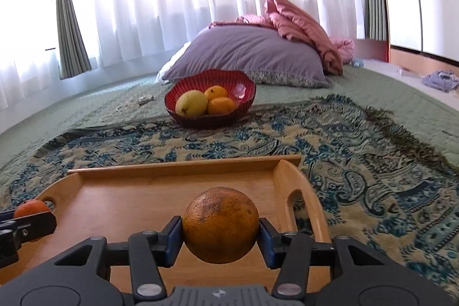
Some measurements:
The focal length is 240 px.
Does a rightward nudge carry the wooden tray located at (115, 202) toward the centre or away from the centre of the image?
toward the centre

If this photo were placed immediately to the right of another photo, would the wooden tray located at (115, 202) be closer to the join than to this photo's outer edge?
yes

